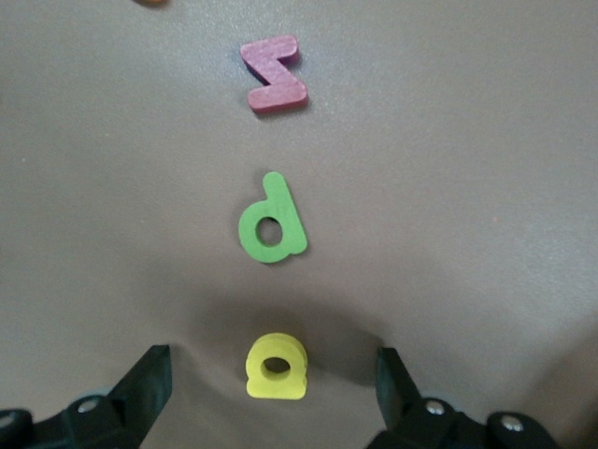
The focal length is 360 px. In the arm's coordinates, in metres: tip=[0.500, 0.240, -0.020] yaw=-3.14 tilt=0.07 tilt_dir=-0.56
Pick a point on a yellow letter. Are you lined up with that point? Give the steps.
Yellow letter: at (277, 366)
Spot straight below the gripper: (277, 357)
Error right in the picture ≈ 0.001 m
Error up in the picture ≈ 0.002 m
Picture right, in the arm's axes = (cos(yaw), sin(yaw)) = (cos(-3.14), sin(-3.14)) = (-1.000, -0.002)
Picture up, in the arm's axes = (-sin(yaw), cos(yaw)) = (0.002, -1.000)
Move = error right · picture right + error up · picture up = 0.001 · (-1.000, -0.002) + 0.002 · (0.002, -1.000) = (-0.001, -0.002) m
New position = tip + move = (0.500, 0.240) + (-0.001, -0.002) = (0.499, 0.238) m
Distance to move = √((-0.001)² + (-0.002)²) = 0.002 m
Lined up (within 0.02 m)? 0.002 < 0.02, so yes
